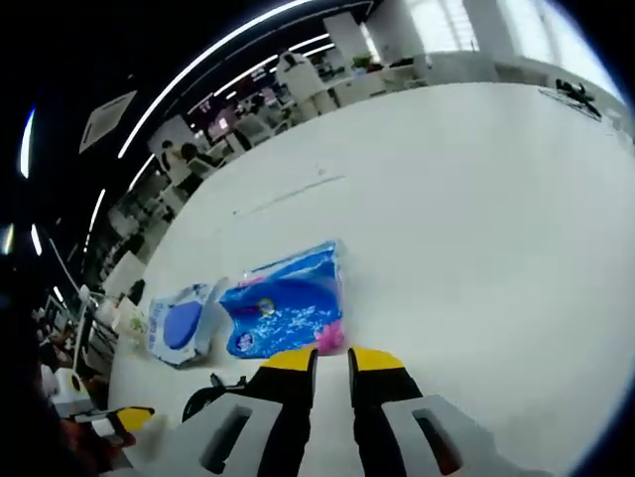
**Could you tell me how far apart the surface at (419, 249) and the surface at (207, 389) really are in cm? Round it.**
24 cm

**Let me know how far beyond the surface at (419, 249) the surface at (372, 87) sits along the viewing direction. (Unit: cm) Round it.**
215 cm

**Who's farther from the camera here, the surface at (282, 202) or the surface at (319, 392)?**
the surface at (282, 202)

